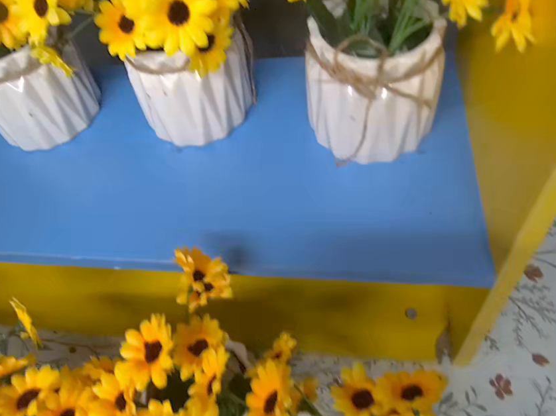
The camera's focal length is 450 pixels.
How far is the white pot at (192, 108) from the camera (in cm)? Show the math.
Physical size ≈ 8.7 cm
Opposite edges: (141, 106), (251, 78)
Size in pixels = √((251 − 141)² + (106 − 78)²) = 114 px
Depth = focal length × physical size / size in pixels = 450 × 8.7 / 114 = 34.3 cm
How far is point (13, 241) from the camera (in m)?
0.33
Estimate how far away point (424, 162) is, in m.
0.32
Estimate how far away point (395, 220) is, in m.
0.29
